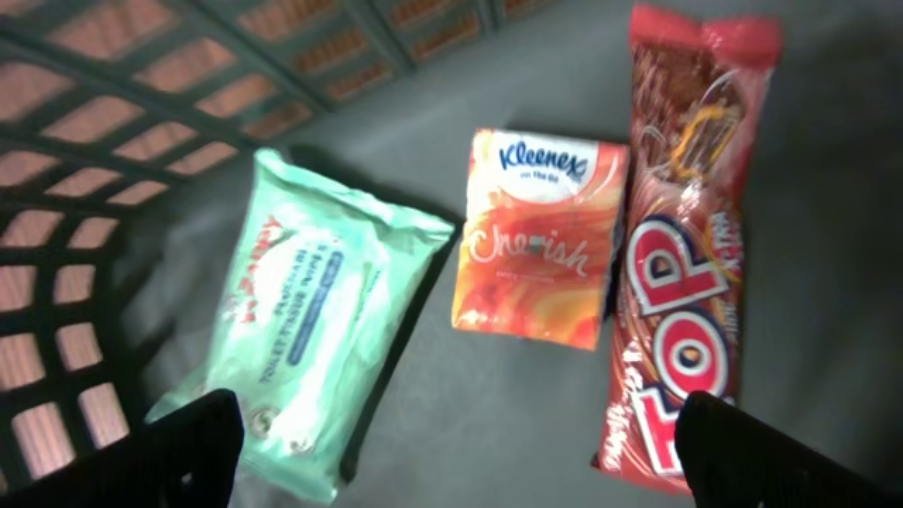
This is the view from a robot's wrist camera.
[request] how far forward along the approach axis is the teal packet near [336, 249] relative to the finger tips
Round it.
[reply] 0.09 meters.
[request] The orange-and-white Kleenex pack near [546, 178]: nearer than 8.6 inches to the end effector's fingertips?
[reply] Yes.
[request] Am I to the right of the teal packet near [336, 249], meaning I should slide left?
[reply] Yes.
